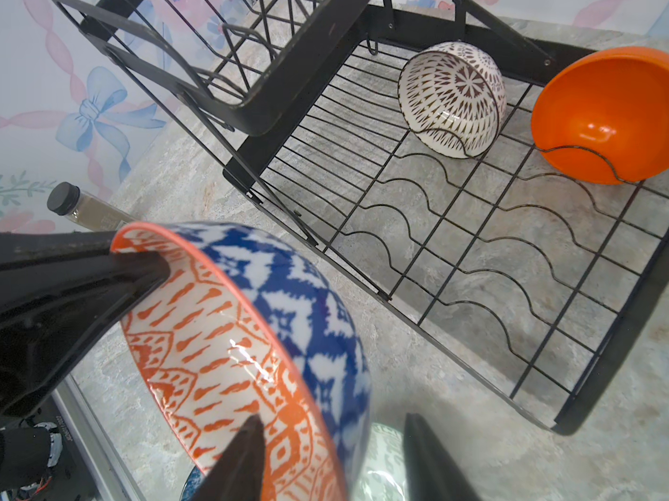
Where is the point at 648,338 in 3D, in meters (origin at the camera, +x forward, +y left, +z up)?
(0.258, -0.258, -0.067)

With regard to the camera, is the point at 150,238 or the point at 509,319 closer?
the point at 150,238

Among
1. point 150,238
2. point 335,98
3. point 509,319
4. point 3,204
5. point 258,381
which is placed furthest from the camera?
point 3,204

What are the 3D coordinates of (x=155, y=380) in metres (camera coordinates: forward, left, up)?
(0.146, 0.082, -0.056)

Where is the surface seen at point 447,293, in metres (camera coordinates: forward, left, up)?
(0.321, -0.115, -0.041)

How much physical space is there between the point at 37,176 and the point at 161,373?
0.61m

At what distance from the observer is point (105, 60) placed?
0.55 m

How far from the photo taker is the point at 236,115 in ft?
0.46

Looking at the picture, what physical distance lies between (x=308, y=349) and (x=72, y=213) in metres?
0.52

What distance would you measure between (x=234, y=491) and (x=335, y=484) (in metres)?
0.02

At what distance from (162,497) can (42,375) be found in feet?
1.08

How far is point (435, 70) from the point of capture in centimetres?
33.4

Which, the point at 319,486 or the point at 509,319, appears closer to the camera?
the point at 319,486

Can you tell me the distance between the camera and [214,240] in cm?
8.4

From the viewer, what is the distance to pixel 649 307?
0.696 ft

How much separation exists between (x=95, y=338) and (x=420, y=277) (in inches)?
11.02

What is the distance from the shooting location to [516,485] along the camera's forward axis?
255 millimetres

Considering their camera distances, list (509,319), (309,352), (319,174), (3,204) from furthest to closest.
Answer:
1. (3,204)
2. (319,174)
3. (509,319)
4. (309,352)

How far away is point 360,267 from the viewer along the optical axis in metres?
0.36

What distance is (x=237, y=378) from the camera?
0.16m

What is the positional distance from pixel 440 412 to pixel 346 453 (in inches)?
10.02

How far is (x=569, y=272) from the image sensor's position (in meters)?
0.29

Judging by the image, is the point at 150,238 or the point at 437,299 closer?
the point at 150,238
